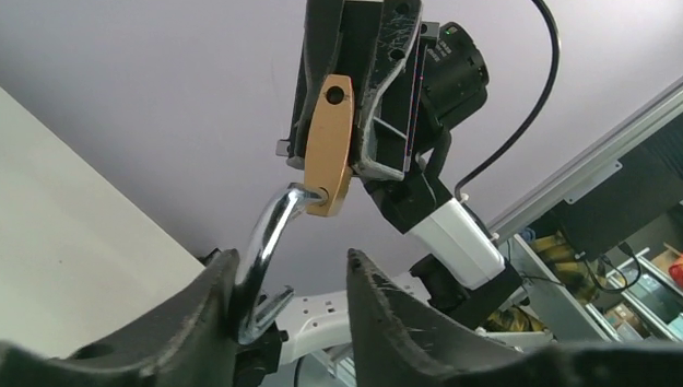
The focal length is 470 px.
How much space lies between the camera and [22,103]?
2.334 ft

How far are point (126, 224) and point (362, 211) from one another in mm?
384

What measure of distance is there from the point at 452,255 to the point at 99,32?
1.993 feet

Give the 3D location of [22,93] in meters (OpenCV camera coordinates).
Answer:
(-0.512, -0.161, 0.707)

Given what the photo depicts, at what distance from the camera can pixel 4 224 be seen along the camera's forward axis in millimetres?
496

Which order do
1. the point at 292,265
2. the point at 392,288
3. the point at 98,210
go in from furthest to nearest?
the point at 292,265, the point at 98,210, the point at 392,288

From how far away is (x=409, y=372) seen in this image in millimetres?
63

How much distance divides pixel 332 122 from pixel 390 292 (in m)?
0.096

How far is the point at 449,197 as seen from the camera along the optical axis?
1.391 feet

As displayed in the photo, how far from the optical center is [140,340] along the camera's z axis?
75mm

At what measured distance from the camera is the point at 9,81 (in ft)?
2.297

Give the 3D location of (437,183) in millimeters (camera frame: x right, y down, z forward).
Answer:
(80, -8, 408)

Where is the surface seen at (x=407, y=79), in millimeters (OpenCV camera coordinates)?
(36, -63, 268)

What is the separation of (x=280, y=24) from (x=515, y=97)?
381 mm

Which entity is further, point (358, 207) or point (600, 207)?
point (600, 207)

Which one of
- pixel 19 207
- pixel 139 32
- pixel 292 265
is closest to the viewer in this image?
pixel 19 207

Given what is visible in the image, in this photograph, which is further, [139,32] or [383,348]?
[139,32]

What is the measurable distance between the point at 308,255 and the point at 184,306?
75.5 centimetres

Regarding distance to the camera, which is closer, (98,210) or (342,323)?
(342,323)

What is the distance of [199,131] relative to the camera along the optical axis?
75.2cm

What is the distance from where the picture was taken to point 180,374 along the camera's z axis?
0.067m

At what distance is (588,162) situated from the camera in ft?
2.576

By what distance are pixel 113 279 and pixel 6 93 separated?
0.338 m
